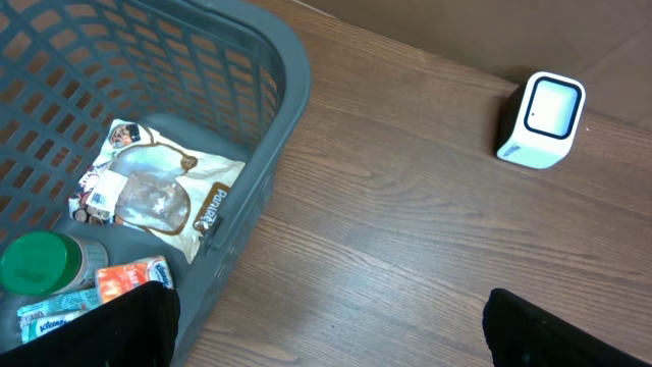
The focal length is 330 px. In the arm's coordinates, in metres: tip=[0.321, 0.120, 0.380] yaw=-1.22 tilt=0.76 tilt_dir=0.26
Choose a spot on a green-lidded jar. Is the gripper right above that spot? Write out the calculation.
Green-lidded jar: pixel (38, 262)
Going straight down, the gripper lands at: (300, 289)
Error right in the picture ~ -0.280 m
Error up in the picture ~ 0.024 m
Picture right, in the arm's axes = (cos(yaw), sin(yaw)) = (cos(-1.22), sin(-1.22)) = (0.344, -0.939)
Picture up, in the arm's axes = (-sin(yaw), cos(yaw)) = (0.939, 0.344)
Move = error right * picture right + error up * picture up = -0.280 * (0.344, -0.939) + 0.024 * (0.939, 0.344) = (-0.074, 0.271) m
Goal = tip + move = (0.321, 0.120) + (-0.074, 0.271) = (0.247, 0.391) m
Length of the move = sqrt((-0.074)**2 + 0.271**2) = 0.281 m
Lined up (within 0.02 m)? 0.281 >= 0.02, so no
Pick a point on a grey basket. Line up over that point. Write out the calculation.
Grey basket: pixel (275, 61)
Going straight down, the gripper lands at: (300, 289)
Error right in the picture ~ -0.030 m
Error up in the picture ~ 0.168 m
Picture right, in the arm's axes = (cos(yaw), sin(yaw)) = (cos(-1.22), sin(-1.22)) = (0.344, -0.939)
Picture up, in the arm's axes = (-sin(yaw), cos(yaw)) = (0.939, 0.344)
Move = error right * picture right + error up * picture up = -0.030 * (0.344, -0.939) + 0.168 * (0.939, 0.344) = (0.147, 0.086) m
Goal = tip + move = (0.321, 0.120) + (0.147, 0.086) = (0.468, 0.206) m
Length of the move = sqrt(0.147**2 + 0.086**2) = 0.170 m
Lined up already (within 0.02 m)? 0.170 >= 0.02, so no
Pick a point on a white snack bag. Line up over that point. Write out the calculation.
White snack bag: pixel (158, 194)
Going straight down, the gripper lands at: (300, 289)
Error right in the picture ~ -0.190 m
Error up in the picture ~ 0.115 m
Picture right, in the arm's axes = (cos(yaw), sin(yaw)) = (cos(-1.22), sin(-1.22)) = (0.344, -0.939)
Picture up, in the arm's axes = (-sin(yaw), cos(yaw)) = (0.939, 0.344)
Move = error right * picture right + error up * picture up = -0.190 * (0.344, -0.939) + 0.115 * (0.939, 0.344) = (0.043, 0.218) m
Goal = tip + move = (0.321, 0.120) + (0.043, 0.218) = (0.364, 0.338) m
Length of the move = sqrt(0.043**2 + 0.218**2) = 0.222 m
Lined up already (within 0.02 m)? 0.222 >= 0.02, so no
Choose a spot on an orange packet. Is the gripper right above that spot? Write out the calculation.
Orange packet: pixel (133, 275)
Going straight down, the gripper lands at: (300, 289)
Error right in the picture ~ -0.199 m
Error up in the picture ~ 0.012 m
Picture right, in the arm's axes = (cos(yaw), sin(yaw)) = (cos(-1.22), sin(-1.22)) = (0.344, -0.939)
Picture up, in the arm's axes = (-sin(yaw), cos(yaw)) = (0.939, 0.344)
Move = error right * picture right + error up * picture up = -0.199 * (0.344, -0.939) + 0.012 * (0.939, 0.344) = (-0.057, 0.191) m
Goal = tip + move = (0.321, 0.120) + (-0.057, 0.191) = (0.264, 0.311) m
Length of the move = sqrt((-0.057)**2 + 0.191**2) = 0.199 m
Lined up (within 0.02 m)? 0.199 >= 0.02, so no
